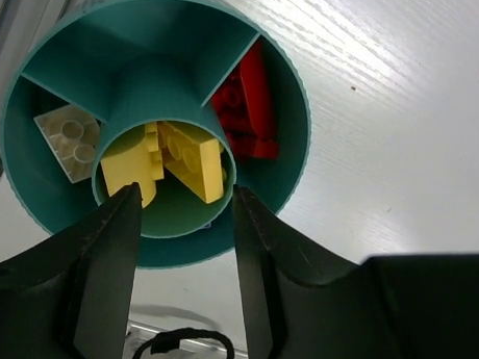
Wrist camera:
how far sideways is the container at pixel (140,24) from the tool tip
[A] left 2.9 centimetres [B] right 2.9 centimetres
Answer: [A] left 2.9 centimetres
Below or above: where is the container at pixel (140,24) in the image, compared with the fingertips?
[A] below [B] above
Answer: [B] above
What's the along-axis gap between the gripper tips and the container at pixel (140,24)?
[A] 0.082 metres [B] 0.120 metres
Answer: [B] 0.120 metres
